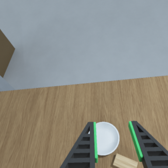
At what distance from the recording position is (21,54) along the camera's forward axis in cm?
218.6

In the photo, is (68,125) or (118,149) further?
(68,125)

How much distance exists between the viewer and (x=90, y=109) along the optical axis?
0.475m

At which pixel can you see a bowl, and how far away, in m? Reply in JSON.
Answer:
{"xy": [106, 138], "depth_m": 0.411}

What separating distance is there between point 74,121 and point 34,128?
0.124 meters

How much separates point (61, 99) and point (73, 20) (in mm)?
2142

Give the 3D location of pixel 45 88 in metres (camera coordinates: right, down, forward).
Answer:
(-0.137, 0.015, 0.562)

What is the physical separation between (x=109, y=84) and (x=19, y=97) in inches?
12.45

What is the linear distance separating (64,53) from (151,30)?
1.141 m

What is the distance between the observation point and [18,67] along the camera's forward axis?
204.7cm

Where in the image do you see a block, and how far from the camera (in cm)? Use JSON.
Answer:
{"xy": [124, 161], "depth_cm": 36.0}

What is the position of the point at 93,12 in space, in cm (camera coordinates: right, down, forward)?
(15.5, -112.3, 242.3)

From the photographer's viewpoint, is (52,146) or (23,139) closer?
(52,146)

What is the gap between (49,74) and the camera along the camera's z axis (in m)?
1.851

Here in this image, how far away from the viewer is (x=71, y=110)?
19.19 inches

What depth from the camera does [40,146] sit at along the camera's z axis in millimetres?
443

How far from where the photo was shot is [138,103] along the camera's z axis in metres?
0.449

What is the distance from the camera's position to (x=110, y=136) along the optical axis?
41.1cm

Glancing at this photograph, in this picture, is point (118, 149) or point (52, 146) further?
point (52, 146)
